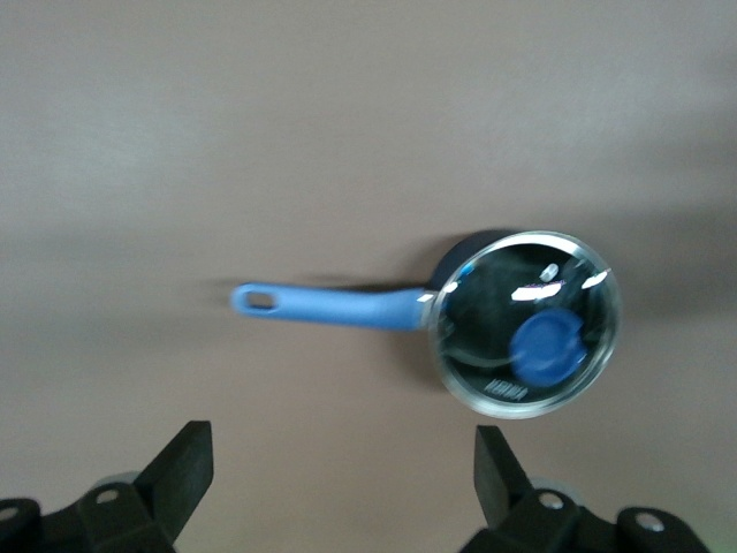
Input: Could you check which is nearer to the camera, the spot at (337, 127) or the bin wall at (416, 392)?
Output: I don't see the bin wall anywhere in the frame.
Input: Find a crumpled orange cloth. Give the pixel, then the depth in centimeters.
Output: No crumpled orange cloth in view, so I can't say.
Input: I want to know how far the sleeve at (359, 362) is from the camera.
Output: This image doesn't seem to have a sleeve in it.
